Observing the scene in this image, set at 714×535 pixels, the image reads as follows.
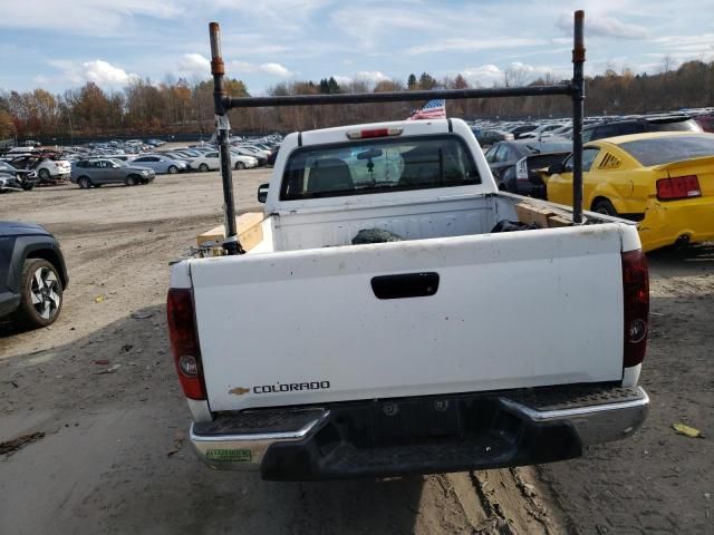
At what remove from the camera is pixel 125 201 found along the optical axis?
79.0 feet

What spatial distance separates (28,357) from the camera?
5.97m

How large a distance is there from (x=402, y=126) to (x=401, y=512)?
304cm

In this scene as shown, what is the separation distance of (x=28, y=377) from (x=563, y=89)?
16.7 ft

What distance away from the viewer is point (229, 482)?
3539mm

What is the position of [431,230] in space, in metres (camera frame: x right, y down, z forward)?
(0.59, -0.30, 4.79)

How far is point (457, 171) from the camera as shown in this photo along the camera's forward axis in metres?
5.04

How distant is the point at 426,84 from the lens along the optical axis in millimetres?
42281

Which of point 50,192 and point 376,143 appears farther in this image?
point 50,192

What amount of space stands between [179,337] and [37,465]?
83.2 inches

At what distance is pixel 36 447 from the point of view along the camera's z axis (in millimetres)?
4164

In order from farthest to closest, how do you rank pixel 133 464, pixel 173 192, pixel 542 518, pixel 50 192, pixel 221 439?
pixel 50 192
pixel 173 192
pixel 133 464
pixel 542 518
pixel 221 439

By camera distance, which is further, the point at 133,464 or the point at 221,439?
the point at 133,464

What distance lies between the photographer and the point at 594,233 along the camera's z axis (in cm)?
253

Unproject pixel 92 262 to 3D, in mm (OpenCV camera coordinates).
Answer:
(-4906, -93, 11062)

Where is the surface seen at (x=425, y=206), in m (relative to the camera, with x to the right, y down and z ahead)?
(0.55, -0.49, 4.82)

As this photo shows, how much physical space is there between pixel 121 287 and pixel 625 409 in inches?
306

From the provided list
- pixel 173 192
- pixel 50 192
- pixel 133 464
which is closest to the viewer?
pixel 133 464

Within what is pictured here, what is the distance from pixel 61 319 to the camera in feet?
23.9

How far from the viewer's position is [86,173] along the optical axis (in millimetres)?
33875

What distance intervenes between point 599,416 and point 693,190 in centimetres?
539

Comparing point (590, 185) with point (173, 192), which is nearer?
point (590, 185)

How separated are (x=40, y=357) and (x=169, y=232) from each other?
863 cm
